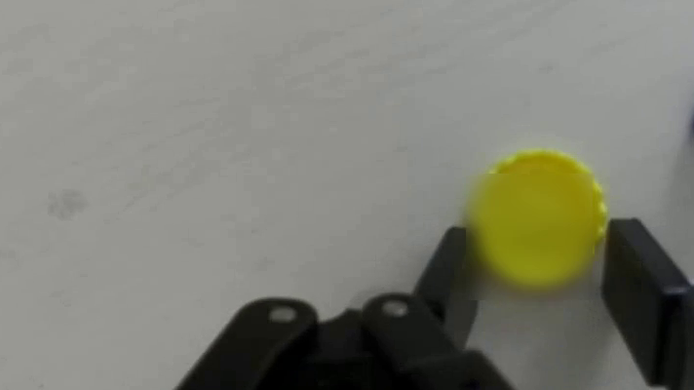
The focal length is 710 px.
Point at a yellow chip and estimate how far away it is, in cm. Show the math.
Position in the image: (535, 208)
Endpoints: (506, 281), (566, 154)
Span in pixels = √((566 - 506)² + (281 - 154)²) = 140 px
Physical span ≈ 3.2 cm
Distance = focal length × physical span / span in pixels = 710 × 3.2 / 140 = 16.2 cm
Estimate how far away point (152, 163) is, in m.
0.16
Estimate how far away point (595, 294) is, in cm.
17.0
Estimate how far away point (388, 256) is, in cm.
16.5
